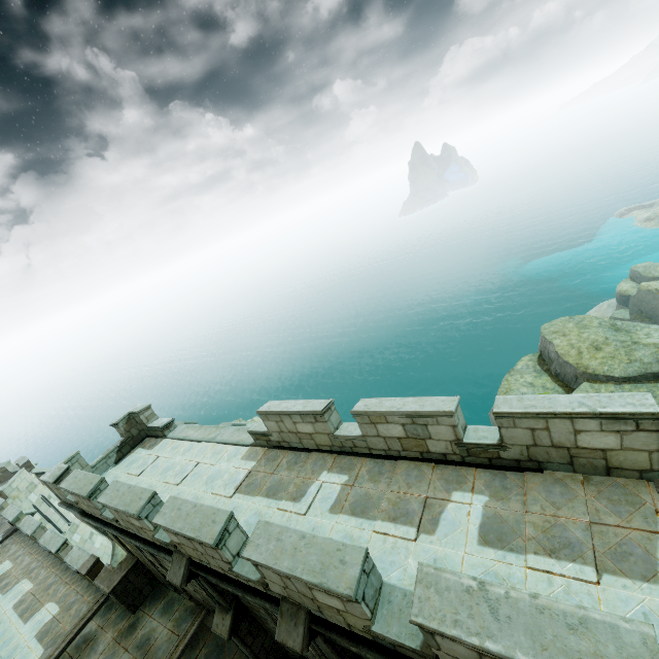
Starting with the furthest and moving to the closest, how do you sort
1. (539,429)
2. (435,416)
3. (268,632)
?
(268,632) > (435,416) > (539,429)

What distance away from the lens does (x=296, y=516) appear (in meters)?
7.50

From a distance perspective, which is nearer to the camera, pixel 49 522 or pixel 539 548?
pixel 539 548

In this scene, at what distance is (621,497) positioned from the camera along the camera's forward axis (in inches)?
207

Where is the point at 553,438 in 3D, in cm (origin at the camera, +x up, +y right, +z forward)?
(-188, 388, 571)

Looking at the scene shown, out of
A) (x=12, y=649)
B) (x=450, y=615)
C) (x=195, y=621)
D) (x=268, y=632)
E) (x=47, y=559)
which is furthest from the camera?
(x=47, y=559)

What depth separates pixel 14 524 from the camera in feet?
65.4

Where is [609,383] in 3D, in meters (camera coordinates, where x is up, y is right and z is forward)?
(-2.01, 10.41, 12.27)

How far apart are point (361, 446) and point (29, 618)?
18.3m

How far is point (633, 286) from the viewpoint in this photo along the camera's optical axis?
38.9 meters

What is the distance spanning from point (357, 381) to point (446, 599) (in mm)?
58868

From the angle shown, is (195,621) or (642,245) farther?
(642,245)

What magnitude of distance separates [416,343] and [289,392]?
95.3ft

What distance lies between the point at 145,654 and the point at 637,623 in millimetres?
14279

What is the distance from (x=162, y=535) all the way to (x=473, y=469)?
7.38 meters

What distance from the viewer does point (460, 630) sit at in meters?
3.60

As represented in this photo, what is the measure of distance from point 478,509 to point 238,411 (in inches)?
2942

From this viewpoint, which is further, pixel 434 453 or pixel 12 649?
pixel 12 649

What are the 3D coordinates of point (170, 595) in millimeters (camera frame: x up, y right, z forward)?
(-10053, -6009, 12445)

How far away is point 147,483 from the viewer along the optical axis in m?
11.1

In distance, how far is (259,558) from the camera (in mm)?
5387

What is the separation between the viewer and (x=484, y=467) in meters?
6.67

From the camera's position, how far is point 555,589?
15.1 feet
